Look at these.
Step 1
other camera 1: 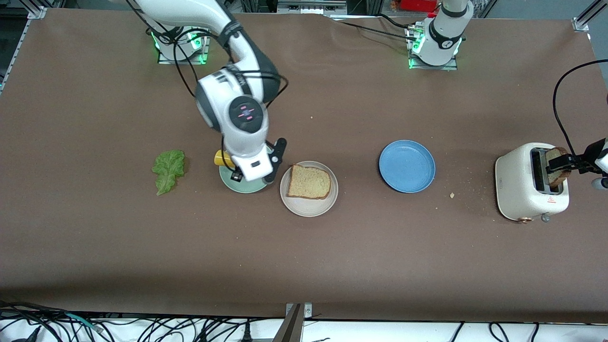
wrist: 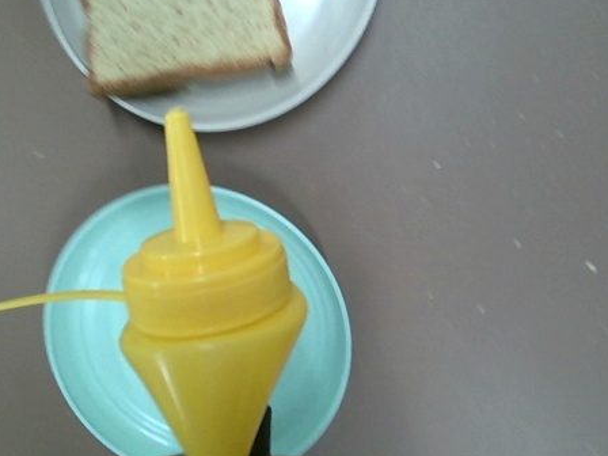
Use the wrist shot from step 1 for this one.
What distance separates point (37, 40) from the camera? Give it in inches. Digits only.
13
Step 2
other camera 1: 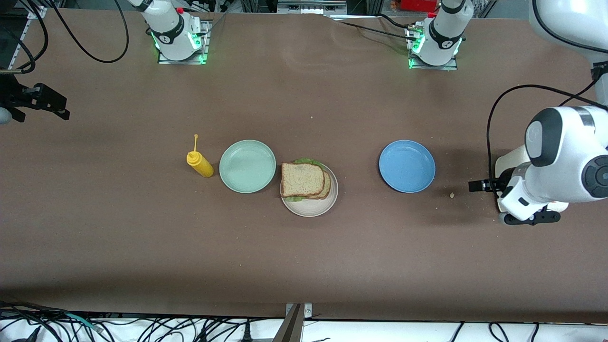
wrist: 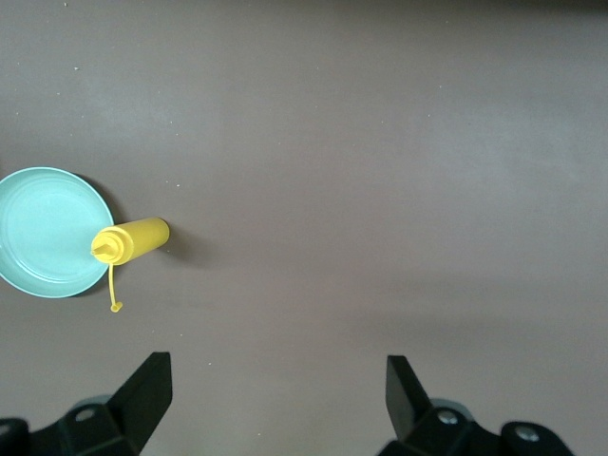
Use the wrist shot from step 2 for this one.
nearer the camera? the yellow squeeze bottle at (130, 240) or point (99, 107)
yellow squeeze bottle at (130, 240)
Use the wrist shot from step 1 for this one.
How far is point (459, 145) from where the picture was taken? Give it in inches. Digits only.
13
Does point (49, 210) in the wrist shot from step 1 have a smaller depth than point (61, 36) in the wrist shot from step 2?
yes
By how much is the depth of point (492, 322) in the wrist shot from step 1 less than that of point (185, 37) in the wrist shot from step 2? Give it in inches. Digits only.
8
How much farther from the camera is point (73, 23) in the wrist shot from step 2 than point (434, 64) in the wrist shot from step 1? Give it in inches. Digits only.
8
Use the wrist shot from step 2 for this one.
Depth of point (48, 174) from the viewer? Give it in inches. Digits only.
21
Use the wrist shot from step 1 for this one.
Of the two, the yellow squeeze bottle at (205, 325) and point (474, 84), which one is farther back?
point (474, 84)
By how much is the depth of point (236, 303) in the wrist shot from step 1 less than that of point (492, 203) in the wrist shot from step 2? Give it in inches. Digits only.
18
